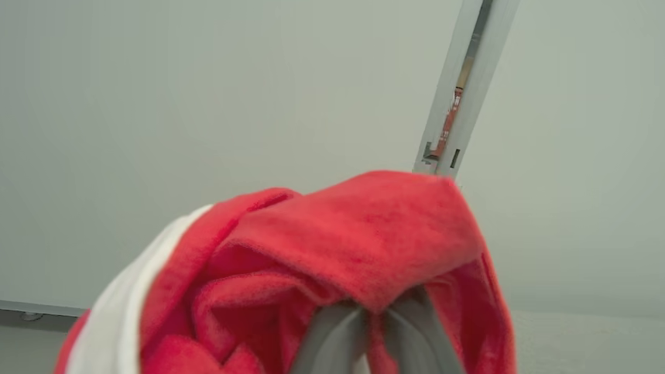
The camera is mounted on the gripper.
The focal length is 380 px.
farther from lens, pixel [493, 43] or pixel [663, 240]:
Pixel [663, 240].
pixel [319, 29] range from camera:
58cm.
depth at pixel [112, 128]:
61cm.
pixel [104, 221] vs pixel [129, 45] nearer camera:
Pixel [129, 45].
